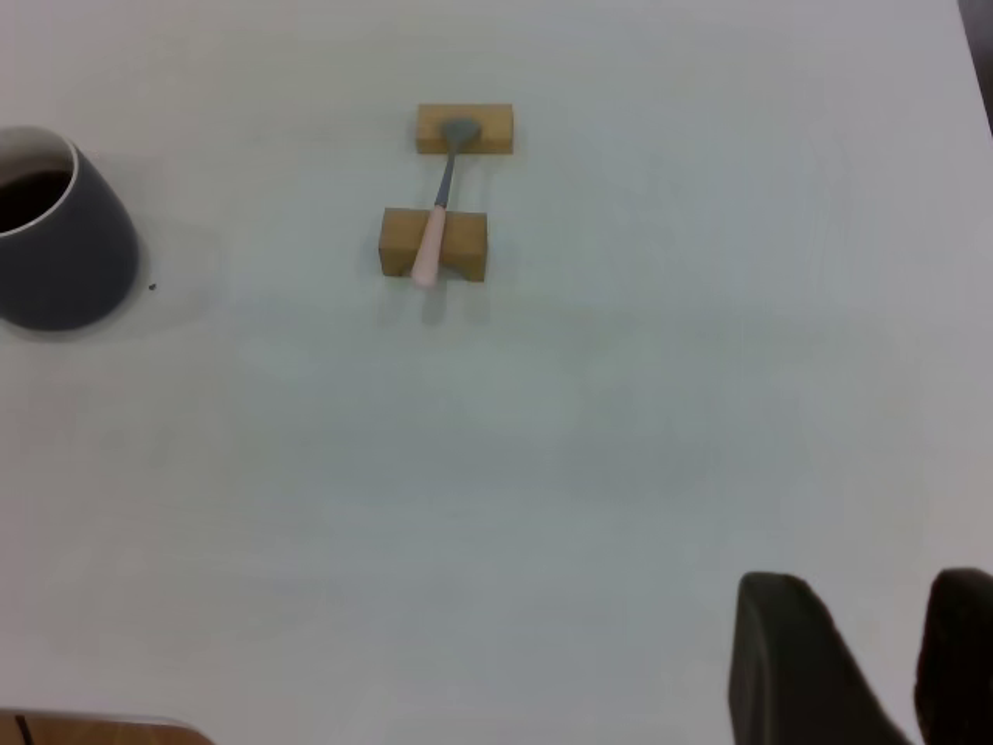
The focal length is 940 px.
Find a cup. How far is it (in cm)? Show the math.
Pixel: (62, 247)
Opposite edges: (70, 143), (70, 329)
Size in pixels = 329 − 143 = 186 px
Physical size ≈ 10.6 cm
Depth = focal length × physical size / size in pixels = 940 × 10.6 / 186 = 53.6 cm
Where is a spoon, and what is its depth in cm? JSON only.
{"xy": [435, 218], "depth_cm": 57.2}
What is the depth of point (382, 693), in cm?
45.4
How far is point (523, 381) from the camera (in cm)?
54.1
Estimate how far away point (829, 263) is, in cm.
58.6
